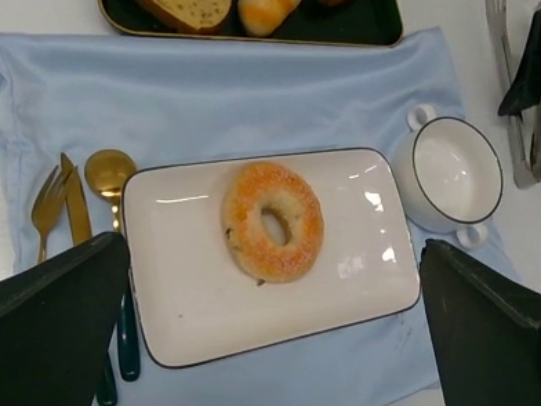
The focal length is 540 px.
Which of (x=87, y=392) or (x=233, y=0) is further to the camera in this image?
(x=233, y=0)

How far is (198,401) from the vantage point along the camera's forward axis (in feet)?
1.375

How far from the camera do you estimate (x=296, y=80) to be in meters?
0.519

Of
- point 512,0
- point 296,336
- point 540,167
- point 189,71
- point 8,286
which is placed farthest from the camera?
point 512,0

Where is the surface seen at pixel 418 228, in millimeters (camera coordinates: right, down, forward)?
(145, 25, 525)

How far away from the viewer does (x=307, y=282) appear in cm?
46.6

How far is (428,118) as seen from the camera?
22.06 inches

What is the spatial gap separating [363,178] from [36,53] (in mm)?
297

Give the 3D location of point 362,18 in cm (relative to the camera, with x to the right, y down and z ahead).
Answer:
(10.0, -20.0, 57.8)

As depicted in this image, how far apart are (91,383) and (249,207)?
30.9 centimetres

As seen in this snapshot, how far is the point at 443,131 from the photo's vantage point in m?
0.532

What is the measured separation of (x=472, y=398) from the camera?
0.109 metres

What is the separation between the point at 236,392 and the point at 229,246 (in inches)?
4.52

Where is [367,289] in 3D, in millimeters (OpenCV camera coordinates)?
(86, 76, 478)

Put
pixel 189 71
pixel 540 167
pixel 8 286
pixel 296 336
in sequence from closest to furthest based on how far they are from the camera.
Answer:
1. pixel 8 286
2. pixel 296 336
3. pixel 189 71
4. pixel 540 167

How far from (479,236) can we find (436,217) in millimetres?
52

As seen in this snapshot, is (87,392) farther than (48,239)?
No

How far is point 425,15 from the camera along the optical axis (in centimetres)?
62.3

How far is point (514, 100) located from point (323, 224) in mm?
280

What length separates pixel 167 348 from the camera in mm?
405

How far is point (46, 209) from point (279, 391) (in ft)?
0.757

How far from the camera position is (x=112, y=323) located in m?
0.142

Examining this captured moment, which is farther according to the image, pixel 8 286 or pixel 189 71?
pixel 189 71
